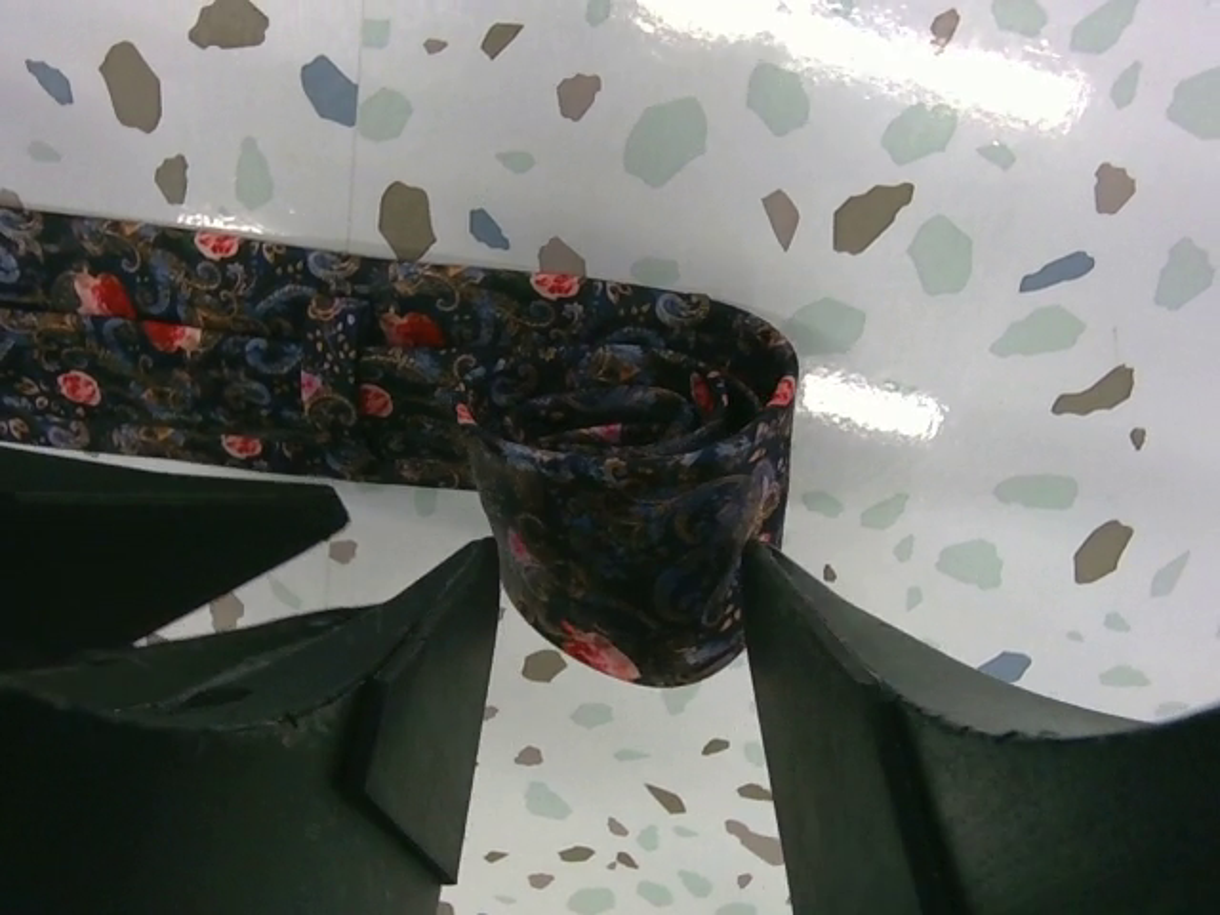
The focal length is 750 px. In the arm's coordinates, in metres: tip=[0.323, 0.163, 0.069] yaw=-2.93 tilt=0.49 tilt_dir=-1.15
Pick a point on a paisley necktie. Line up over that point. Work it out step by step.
Paisley necktie: pixel (612, 414)
Spot straight below the gripper: (618, 559)
Error right in the picture ≈ -0.006 m
Error up in the picture ≈ 0.017 m
Picture right, in the arm's axes = (cos(yaw), sin(yaw)) = (cos(-2.93), sin(-2.93)) = (-0.978, -0.210)
Picture up, in the arm's axes = (-sin(yaw), cos(yaw)) = (0.210, -0.978)
Move = error right × picture right + error up × picture up = -0.006 × (-0.978, -0.210) + 0.017 × (0.210, -0.978) = (0.009, -0.015) m
New position = tip + move = (0.323, 0.163) + (0.009, -0.015) = (0.332, 0.148) m
Length of the move = √(0.009² + (-0.015)²) = 0.017 m
Already lined up (within 0.02 m)? 0.017 < 0.02, so yes
